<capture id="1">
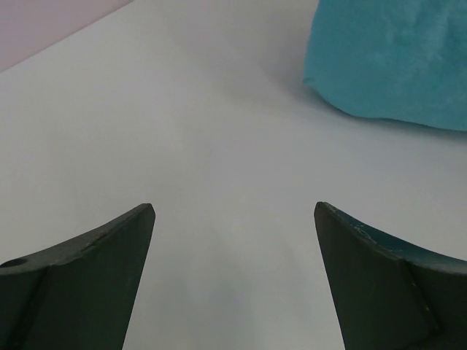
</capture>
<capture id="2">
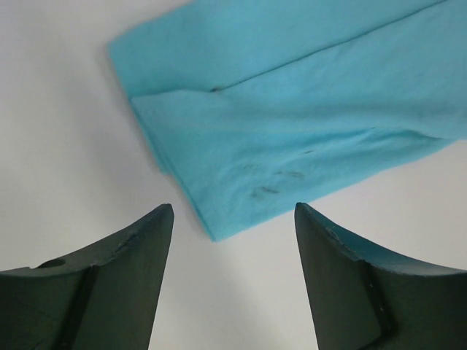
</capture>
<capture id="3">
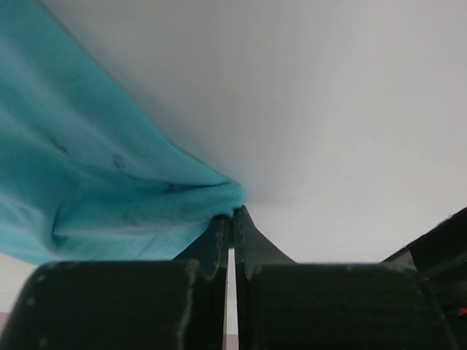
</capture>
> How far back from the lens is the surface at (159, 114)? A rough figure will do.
98 mm
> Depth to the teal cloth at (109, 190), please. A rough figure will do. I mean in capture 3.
123 mm
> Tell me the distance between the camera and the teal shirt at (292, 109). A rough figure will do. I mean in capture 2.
229 mm
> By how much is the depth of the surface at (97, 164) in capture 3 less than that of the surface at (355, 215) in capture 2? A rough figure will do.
136 mm
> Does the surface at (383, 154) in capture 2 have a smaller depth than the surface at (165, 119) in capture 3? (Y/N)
N
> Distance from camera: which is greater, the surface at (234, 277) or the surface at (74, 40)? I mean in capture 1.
the surface at (74, 40)
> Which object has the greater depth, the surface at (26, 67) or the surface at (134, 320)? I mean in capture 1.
the surface at (26, 67)
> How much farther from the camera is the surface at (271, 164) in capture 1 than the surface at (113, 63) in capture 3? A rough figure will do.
223 mm
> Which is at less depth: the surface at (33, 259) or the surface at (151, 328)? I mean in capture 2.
the surface at (151, 328)
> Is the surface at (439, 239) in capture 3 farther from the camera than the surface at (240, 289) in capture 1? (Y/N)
N
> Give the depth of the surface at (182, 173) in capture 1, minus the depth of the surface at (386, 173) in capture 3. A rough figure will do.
202 mm
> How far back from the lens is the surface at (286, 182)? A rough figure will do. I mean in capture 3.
123 mm
